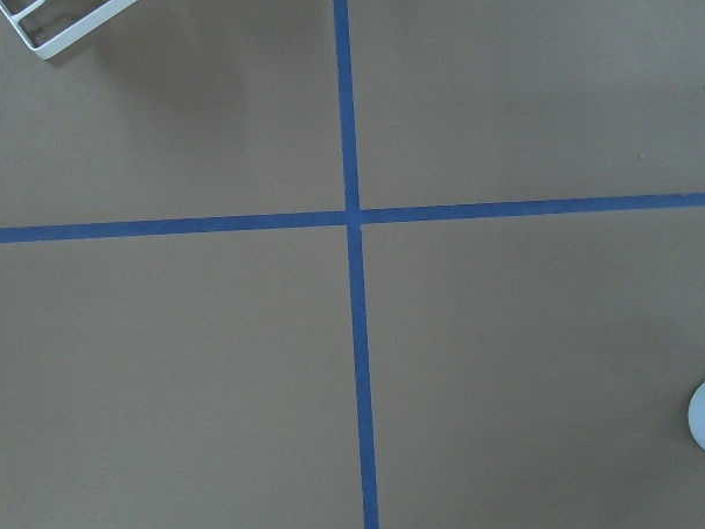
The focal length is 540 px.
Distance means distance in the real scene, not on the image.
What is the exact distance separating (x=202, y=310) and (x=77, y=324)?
0.275 ft

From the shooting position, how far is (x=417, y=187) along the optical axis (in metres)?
0.378

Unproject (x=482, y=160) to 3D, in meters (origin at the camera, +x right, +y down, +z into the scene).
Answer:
(0.091, -0.073, 0.381)

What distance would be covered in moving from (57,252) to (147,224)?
0.063 meters

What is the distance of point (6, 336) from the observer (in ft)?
1.192

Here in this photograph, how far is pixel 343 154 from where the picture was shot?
0.377 meters

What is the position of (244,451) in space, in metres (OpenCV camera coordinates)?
(-0.073, 0.126, 0.365)

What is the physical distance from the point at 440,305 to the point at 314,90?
0.566 ft

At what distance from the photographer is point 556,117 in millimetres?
384

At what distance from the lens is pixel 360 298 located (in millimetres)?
373

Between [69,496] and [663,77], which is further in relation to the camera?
[663,77]

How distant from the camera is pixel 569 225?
381 millimetres

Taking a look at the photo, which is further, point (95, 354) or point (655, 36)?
point (655, 36)

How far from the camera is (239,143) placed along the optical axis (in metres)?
0.375

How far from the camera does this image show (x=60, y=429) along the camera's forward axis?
0.362 metres

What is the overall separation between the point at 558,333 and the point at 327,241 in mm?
173

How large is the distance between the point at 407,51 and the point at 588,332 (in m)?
0.233

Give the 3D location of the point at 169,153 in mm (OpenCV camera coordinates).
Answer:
(-125, -76, 373)

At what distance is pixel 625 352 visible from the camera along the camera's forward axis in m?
0.378

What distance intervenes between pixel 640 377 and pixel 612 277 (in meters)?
0.073
